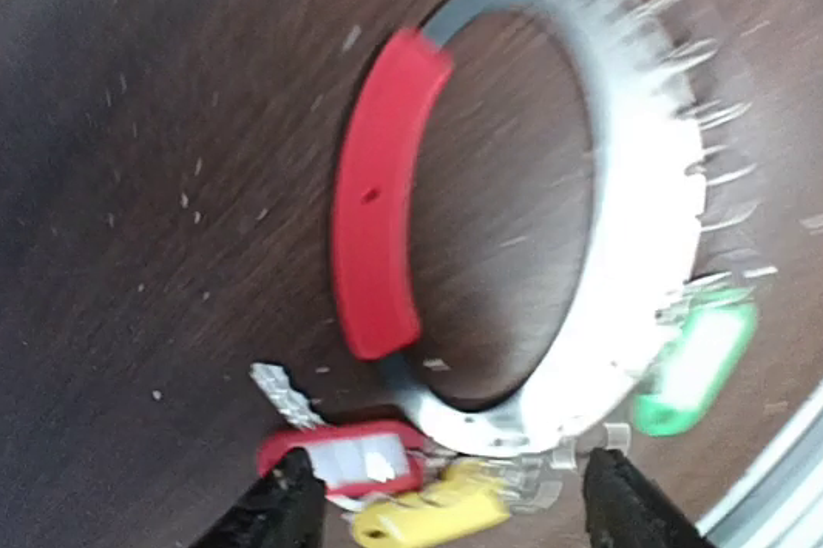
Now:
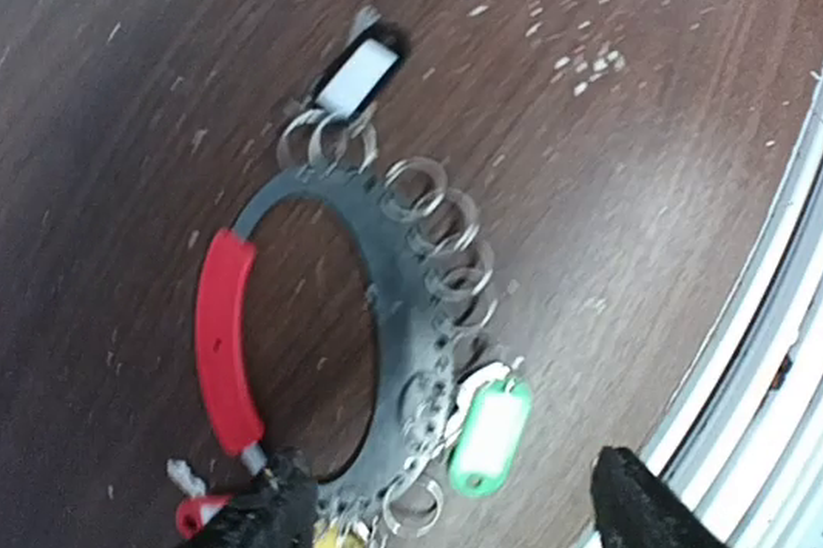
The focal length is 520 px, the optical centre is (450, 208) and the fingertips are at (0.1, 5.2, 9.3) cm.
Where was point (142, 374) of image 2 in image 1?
[234, 231]
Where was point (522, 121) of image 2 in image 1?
out of view
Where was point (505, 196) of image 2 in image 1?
[762, 70]
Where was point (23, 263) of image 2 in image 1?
[67, 57]
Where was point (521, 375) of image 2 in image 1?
[750, 294]
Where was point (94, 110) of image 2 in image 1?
out of view
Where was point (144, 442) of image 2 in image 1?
[220, 332]
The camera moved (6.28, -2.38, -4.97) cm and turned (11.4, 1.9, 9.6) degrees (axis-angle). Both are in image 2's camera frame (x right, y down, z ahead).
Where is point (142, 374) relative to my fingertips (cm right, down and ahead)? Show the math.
Match in image 1: (234, 231)
Lens distortion: too large to triangulate
Depth by eye ≈ 17.0 cm
Right of the camera ≈ -11.9 cm
Down from the camera ≈ 6.4 cm
From the fingertips = (right, down, depth) - fingertips = (-11.9, 6.4, 17.0) - (0.1, 5.2, 9.3) = (-12.0, 1.2, 7.7) cm
Would closing now pinch that exact spot? no
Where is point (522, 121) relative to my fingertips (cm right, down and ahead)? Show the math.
Match in image 1: out of view, so can't triangulate
Depth by eye ≈ 19.9 cm
Right of the camera = (x - centre x) · depth / focal length = (522 - 450) · 19.9 / 520 = 2.8 cm
Down from the camera = (y - centre y) · depth / focal length = (121 - 208) · 19.9 / 520 = -3.3 cm
From the fingertips = (right, down, depth) - fingertips = (2.8, -3.3, 19.9) - (0.1, 5.2, 9.3) = (2.7, -8.5, 10.6) cm
Would closing now pinch that exact spot? no
